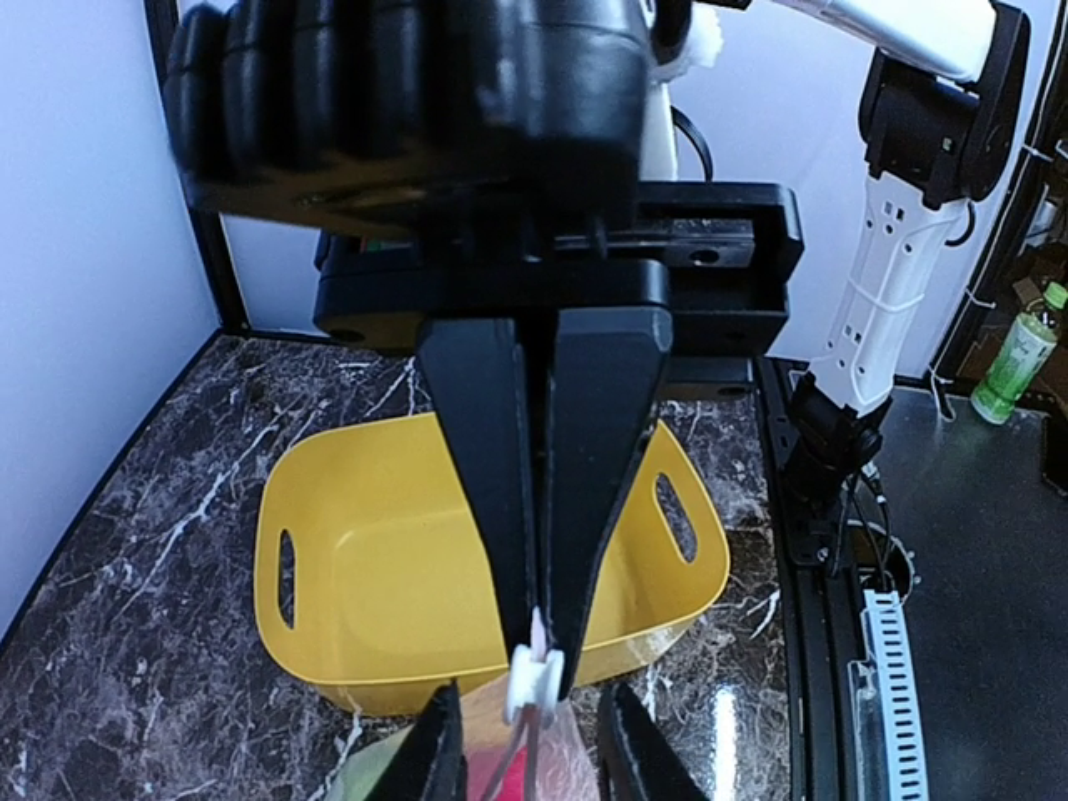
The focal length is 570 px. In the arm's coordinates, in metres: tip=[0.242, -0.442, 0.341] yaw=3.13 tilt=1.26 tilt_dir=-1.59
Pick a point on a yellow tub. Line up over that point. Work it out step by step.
Yellow tub: pixel (394, 609)
Where the gripper would land: (533, 708)
Offset right in the picture ≈ -0.102 m
Offset up in the picture ≈ 0.184 m
Picture right, in the arm's axes = (cos(yaw), sin(yaw)) = (cos(3.13), sin(3.13)) = (-1.000, 0.012)
Picture up, in the arm's axes = (-sin(yaw), cos(yaw)) = (-0.012, -1.000)
Move = offset right × picture right + offset up × picture up = -0.102 × (-1.000, 0.012) + 0.184 × (-0.012, -1.000) = (0.100, -0.185) m
New position = tip + move = (0.242, -0.442) + (0.100, -0.185) = (0.342, -0.627) m
Distance to move = √(0.100² + (-0.185)²) = 0.210 m
Already lined up (within 0.02 m)? 0.210 ≥ 0.02, so no
